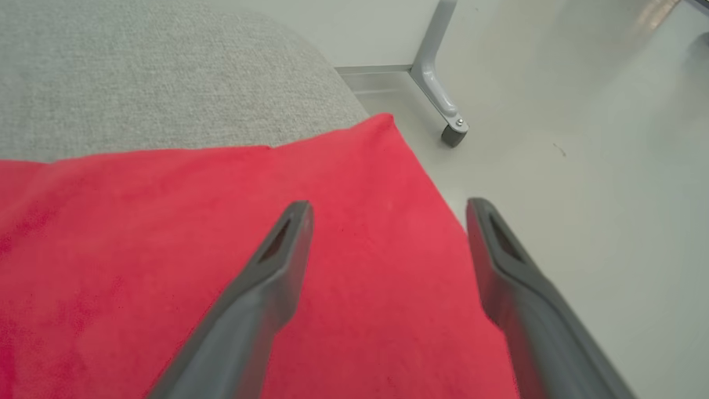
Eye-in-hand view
Pixel (70, 277) and the floor near (617, 212) differ in depth, and the closer of them is pixel (70, 277).
Pixel (227, 312) and the floor near (617, 212) sit about 1104 mm from each other.
Of pixel (209, 55) and pixel (410, 216), the one with the larger depth is pixel (209, 55).
From the lens, pixel (88, 136) is about 166 mm away.
